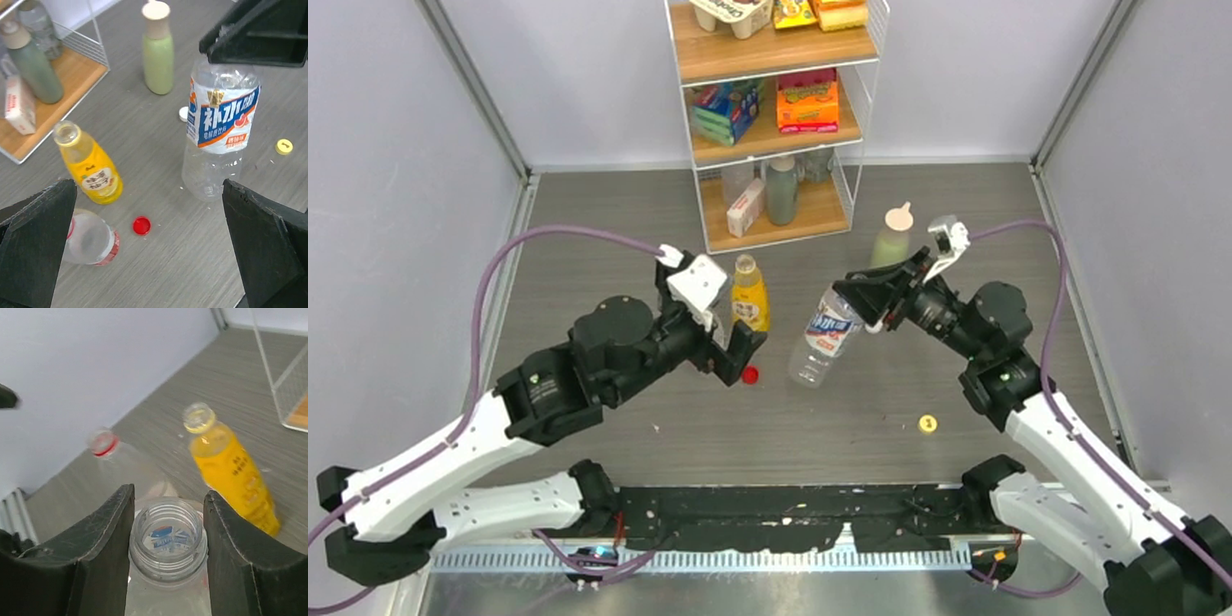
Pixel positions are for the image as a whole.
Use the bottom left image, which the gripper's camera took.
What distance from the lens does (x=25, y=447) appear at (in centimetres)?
79.9

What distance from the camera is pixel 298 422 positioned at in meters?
0.504

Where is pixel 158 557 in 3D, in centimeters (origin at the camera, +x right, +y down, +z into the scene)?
(0.2, 3.8, 12.8)

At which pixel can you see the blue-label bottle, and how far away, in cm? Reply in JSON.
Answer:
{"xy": [167, 543], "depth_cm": 13.1}

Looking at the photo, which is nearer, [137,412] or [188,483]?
[188,483]

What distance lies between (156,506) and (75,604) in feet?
0.256

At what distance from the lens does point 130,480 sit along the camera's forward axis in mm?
363

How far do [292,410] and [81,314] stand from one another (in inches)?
20.28

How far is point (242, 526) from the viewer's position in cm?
9.5

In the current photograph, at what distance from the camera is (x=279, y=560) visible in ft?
0.223

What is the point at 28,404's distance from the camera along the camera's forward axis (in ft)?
2.501

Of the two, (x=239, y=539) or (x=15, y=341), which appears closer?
(x=239, y=539)

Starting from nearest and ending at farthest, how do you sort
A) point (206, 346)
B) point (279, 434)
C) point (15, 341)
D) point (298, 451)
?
point (298, 451) < point (279, 434) < point (15, 341) < point (206, 346)

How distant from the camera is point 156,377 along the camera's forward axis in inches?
35.09

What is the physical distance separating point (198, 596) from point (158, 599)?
0.77 inches

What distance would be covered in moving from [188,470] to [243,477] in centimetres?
23.8

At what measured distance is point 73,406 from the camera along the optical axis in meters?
0.814

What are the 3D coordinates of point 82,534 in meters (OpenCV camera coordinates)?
(-0.020, 0.020, 0.090)
